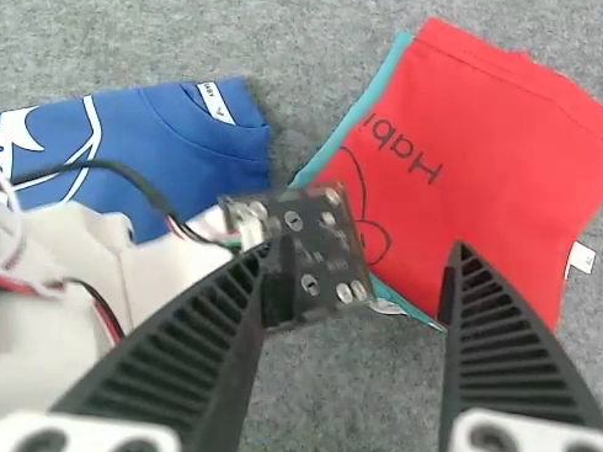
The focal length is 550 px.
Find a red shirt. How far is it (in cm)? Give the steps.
Location: (492, 176)
Edges: (345, 115), (572, 244)
Span in the image = sqrt((572 - 345)^2 + (244 - 115)^2) = 261 px
Physical span ≈ 14.9 cm
Depth = focal length * physical span / span in the image = 550 * 14.9 / 261 = 31.4 cm
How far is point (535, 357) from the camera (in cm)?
9.1
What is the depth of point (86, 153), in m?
0.330
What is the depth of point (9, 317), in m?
0.127
